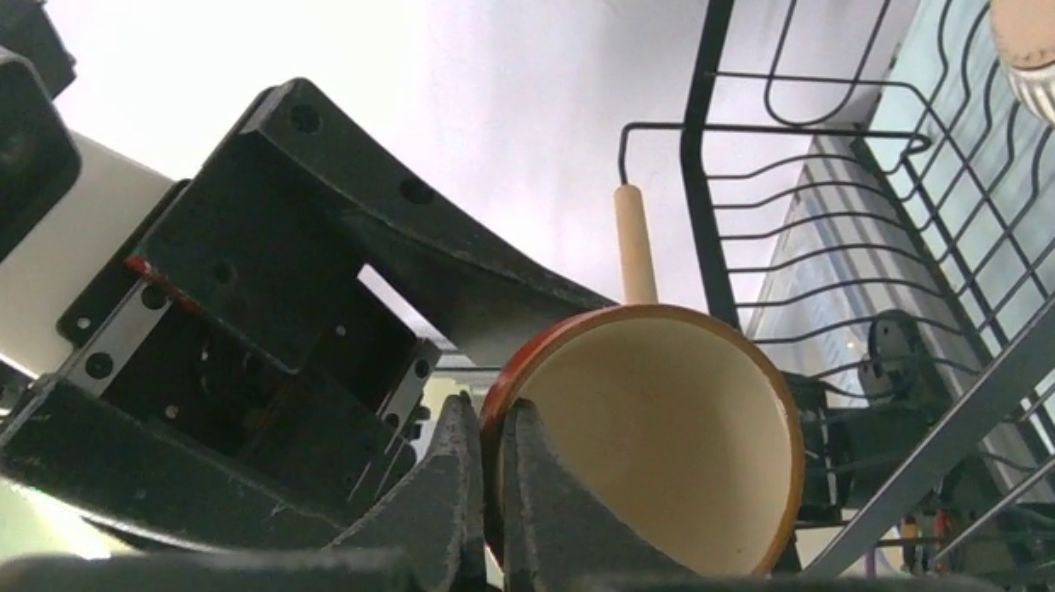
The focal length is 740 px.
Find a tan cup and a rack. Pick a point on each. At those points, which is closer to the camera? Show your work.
Tan cup: pixel (661, 398), depth ~ 15.7 cm
Rack: pixel (946, 213), depth ~ 44.5 cm
Comparison: 15.7 < 44.5
Closer: tan cup
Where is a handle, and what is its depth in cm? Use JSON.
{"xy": [635, 259], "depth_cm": 43.6}
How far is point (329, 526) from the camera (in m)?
0.163
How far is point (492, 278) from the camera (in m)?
0.182
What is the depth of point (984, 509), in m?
0.395
